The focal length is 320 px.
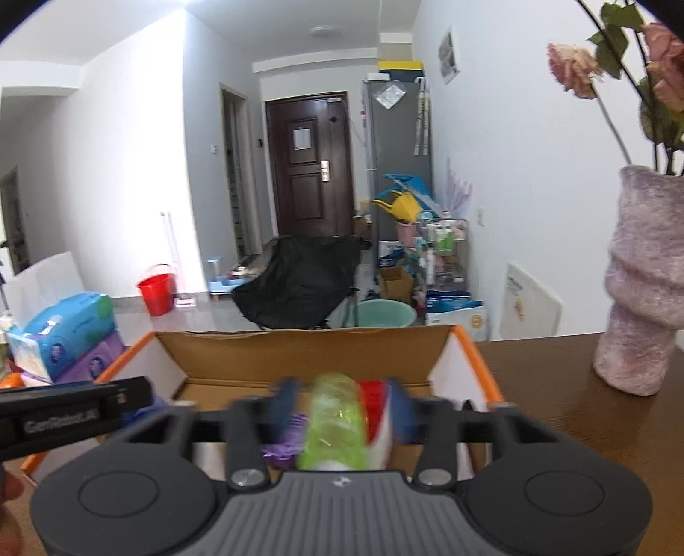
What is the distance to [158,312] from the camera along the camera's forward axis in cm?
240.3

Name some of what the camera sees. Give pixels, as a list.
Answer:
- green translucent bottle (338, 424)
- pink textured vase (641, 295)

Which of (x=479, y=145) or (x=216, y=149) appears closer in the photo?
(x=479, y=145)

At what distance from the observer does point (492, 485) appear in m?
0.051

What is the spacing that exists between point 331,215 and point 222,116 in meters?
2.109

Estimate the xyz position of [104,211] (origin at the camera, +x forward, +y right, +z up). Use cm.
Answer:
(225.4, -224.8, 91.5)

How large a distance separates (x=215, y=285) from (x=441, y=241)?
1.870m

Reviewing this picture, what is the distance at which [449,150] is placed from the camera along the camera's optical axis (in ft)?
6.234

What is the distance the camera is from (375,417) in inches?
8.85

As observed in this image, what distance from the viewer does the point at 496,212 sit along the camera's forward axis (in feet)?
4.134

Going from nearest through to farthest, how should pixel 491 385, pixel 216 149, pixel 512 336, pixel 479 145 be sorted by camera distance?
1. pixel 491 385
2. pixel 512 336
3. pixel 479 145
4. pixel 216 149

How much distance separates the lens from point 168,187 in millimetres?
2179

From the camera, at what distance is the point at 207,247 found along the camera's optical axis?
8.505 feet

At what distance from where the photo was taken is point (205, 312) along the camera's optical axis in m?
2.429

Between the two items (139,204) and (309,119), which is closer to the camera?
(139,204)

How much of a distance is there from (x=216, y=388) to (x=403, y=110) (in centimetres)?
270.1

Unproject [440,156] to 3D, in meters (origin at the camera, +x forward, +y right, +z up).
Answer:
(2.168, 0.735, 1.164)

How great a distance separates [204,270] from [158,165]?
3.266ft
